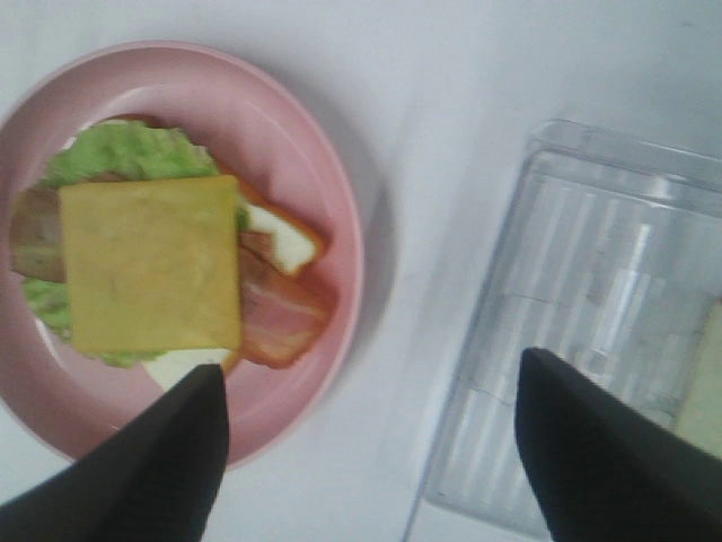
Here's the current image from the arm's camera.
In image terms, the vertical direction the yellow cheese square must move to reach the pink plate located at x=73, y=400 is down.
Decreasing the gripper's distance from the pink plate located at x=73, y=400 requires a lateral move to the left.
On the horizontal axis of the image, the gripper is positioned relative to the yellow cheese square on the right.
